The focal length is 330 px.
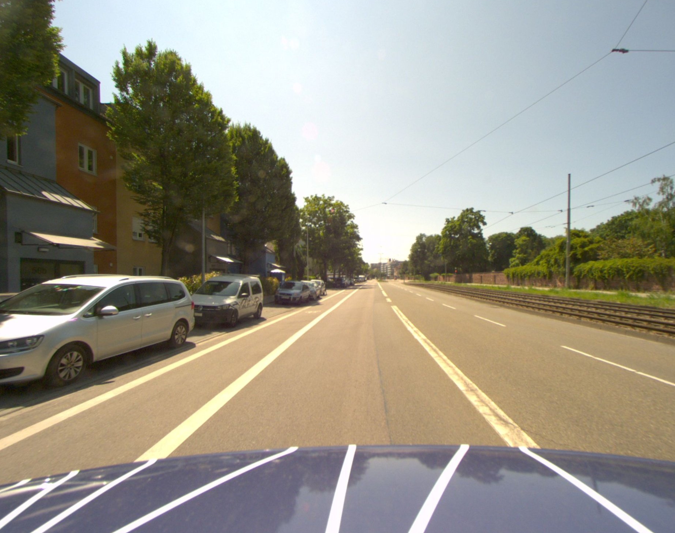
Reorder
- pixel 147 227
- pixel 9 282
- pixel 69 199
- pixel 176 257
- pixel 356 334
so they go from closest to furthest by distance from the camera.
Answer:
pixel 356 334 → pixel 9 282 → pixel 69 199 → pixel 147 227 → pixel 176 257

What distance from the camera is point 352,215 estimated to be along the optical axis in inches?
2118

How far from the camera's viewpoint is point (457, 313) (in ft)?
44.0

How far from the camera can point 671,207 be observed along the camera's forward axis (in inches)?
1516

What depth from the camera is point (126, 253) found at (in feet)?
59.1

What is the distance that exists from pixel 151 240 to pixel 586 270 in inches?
1420

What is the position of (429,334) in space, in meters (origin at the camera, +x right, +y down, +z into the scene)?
(2.44, 1.80, 8.59)

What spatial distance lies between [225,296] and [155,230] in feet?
20.7

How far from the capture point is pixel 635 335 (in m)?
8.53

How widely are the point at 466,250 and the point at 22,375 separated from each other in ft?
235

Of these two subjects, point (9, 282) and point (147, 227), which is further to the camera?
point (147, 227)

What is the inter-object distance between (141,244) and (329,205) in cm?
3622

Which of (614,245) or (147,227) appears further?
(614,245)

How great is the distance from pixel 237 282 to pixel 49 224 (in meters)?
6.07

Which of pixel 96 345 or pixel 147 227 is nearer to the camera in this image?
pixel 96 345

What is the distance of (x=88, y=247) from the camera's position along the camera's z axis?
37.5 feet

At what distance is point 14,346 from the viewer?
482 cm

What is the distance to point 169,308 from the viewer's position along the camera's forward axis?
791cm

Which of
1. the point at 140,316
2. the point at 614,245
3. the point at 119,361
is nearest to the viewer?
the point at 119,361

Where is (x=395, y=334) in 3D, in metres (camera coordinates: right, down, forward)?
(1.58, 1.83, 8.85)

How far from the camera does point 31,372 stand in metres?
4.83

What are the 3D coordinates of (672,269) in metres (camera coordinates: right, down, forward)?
(23.32, 0.21, 22.00)

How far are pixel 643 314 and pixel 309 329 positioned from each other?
43.2 ft
